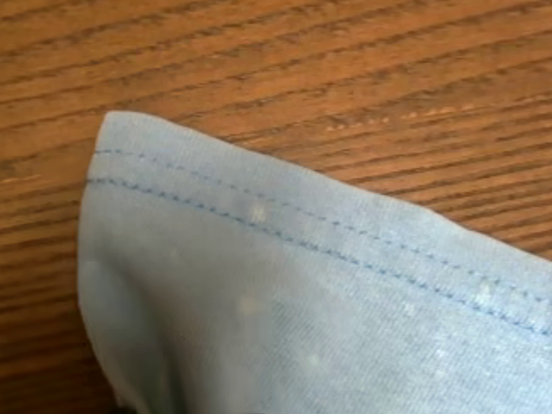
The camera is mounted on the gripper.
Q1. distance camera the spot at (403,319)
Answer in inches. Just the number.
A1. 4.3

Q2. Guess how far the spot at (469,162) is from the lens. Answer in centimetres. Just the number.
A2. 12.1

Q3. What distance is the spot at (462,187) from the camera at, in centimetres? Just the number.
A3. 11.9

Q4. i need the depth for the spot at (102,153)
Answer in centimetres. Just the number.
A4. 10.8

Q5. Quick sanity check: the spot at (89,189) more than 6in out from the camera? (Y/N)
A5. N

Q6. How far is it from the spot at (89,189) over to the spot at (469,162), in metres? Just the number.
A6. 0.078

